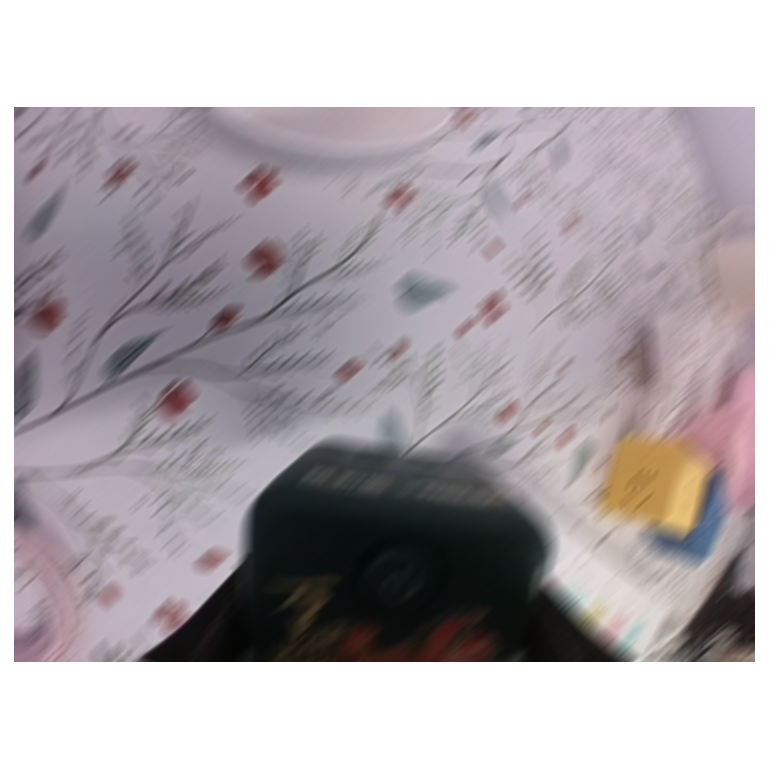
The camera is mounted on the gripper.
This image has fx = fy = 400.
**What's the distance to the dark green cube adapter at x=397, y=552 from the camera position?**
About 59 millimetres.

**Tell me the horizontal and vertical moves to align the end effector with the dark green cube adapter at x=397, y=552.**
2 millimetres to the right, 37 millimetres up.

